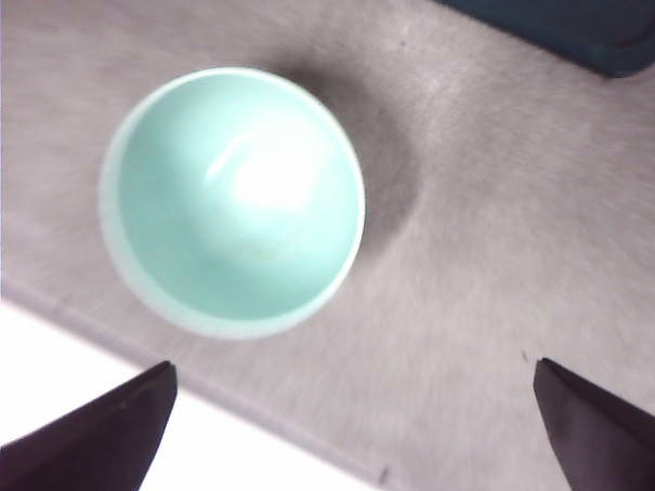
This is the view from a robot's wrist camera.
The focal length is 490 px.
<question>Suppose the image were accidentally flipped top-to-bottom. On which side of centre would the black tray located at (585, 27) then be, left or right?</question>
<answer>right</answer>
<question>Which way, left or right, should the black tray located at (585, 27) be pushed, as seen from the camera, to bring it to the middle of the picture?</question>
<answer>left</answer>
